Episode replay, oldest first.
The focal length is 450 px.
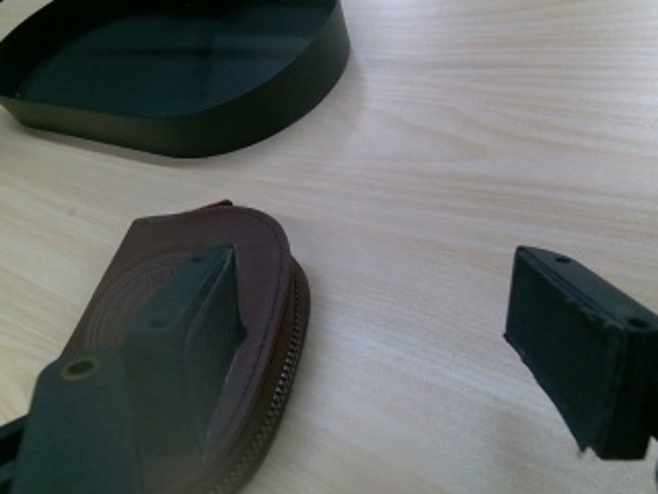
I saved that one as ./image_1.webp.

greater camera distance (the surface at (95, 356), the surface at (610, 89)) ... surface at (610, 89)
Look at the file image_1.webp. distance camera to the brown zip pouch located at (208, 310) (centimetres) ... 8.1
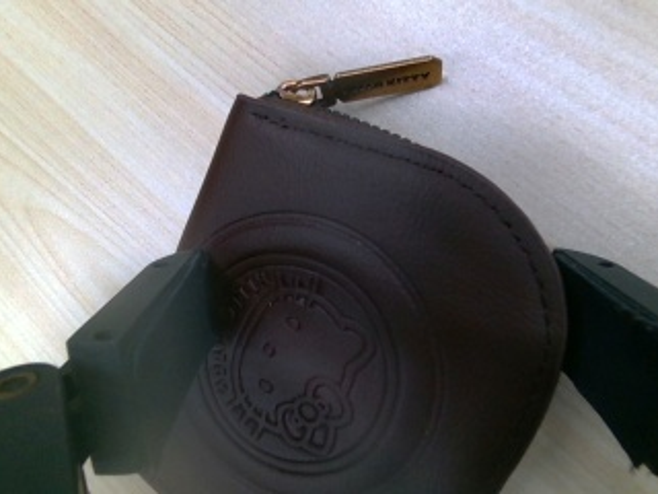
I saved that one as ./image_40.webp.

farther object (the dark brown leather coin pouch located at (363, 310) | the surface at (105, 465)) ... dark brown leather coin pouch located at (363, 310)
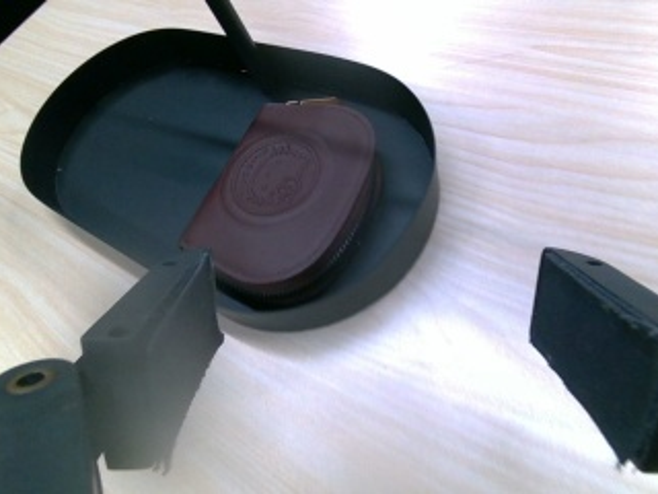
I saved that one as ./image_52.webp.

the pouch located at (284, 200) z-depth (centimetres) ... 21.8
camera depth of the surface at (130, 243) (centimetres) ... 27.4
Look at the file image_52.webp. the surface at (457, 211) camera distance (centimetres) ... 22.1
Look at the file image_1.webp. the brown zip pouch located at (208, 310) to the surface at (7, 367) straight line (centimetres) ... 17.5
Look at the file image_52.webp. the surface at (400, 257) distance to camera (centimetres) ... 19.7
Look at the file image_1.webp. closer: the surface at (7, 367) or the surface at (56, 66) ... surface at (7, 367)
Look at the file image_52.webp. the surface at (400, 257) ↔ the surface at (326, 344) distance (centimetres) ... 5.3
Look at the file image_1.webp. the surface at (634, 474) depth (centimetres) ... 10.9
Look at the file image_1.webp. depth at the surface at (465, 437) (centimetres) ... 13.5
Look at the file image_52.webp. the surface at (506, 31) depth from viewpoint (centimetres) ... 26.8
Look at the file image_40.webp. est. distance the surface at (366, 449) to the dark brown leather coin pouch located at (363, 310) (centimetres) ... 3.0
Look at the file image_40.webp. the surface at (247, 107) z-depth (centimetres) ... 9.4
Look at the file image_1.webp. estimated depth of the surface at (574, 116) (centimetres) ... 19.4
